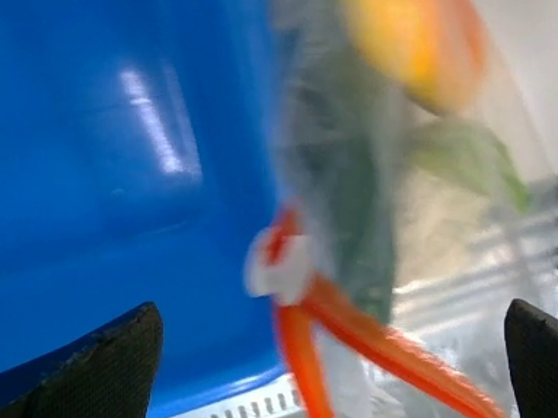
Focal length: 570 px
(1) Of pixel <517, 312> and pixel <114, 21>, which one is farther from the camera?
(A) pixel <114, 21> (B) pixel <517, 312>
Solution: A
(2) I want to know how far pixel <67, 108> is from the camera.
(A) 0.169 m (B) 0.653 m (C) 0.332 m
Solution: C
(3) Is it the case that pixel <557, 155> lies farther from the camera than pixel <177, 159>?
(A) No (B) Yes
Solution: B
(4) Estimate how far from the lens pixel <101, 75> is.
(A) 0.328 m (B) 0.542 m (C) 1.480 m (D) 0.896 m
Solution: A
